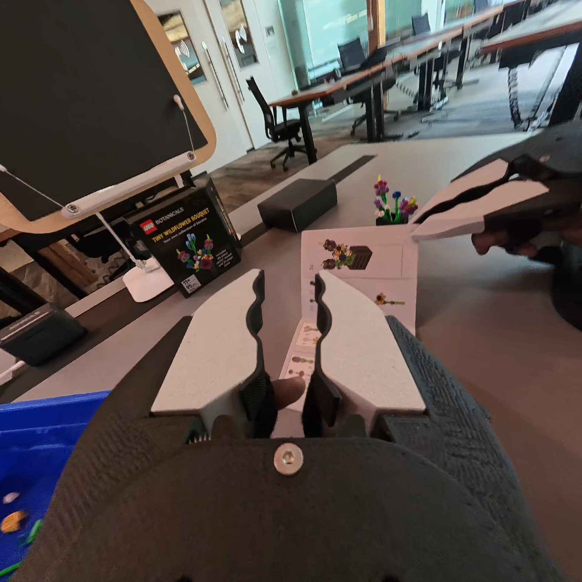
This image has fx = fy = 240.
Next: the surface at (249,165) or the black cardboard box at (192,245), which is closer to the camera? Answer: black cardboard box at (192,245)
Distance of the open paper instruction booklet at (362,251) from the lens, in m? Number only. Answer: 0.253
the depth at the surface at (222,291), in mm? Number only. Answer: 107
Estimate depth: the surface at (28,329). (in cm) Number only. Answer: 33.7
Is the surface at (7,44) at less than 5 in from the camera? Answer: Nope.
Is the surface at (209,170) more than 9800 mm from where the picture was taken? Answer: Nope.
